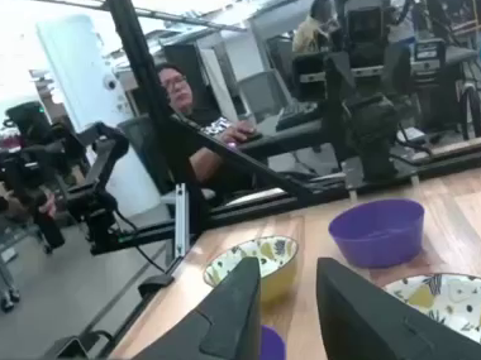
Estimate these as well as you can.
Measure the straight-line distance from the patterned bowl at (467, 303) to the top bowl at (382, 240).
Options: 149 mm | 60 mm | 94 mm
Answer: 149 mm
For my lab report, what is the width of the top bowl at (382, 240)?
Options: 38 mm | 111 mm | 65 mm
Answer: 111 mm
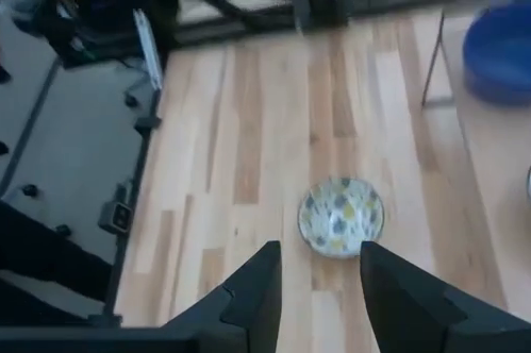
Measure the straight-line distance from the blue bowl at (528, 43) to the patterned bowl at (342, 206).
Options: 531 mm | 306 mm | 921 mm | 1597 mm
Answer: 306 mm
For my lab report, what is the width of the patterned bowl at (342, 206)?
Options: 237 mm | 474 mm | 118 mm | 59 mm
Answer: 118 mm
